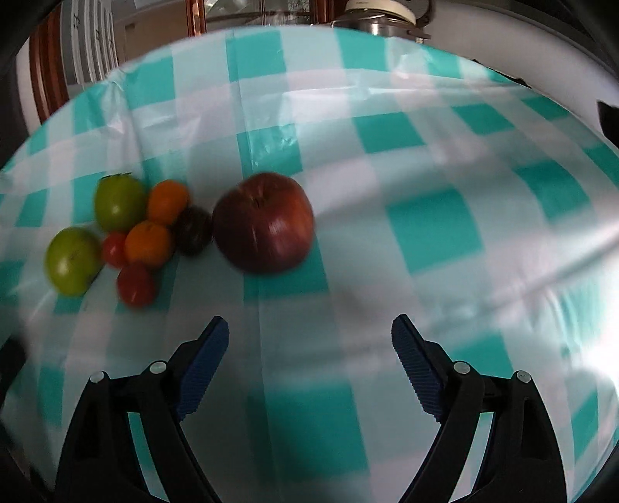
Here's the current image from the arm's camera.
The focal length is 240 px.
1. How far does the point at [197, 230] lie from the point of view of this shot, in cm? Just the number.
16.6
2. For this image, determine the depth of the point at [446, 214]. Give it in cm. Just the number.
14.8
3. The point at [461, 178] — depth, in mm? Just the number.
151
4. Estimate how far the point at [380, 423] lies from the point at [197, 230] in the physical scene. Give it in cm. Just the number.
17.6
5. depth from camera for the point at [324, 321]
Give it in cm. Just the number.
14.1
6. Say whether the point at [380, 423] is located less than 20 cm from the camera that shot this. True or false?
True
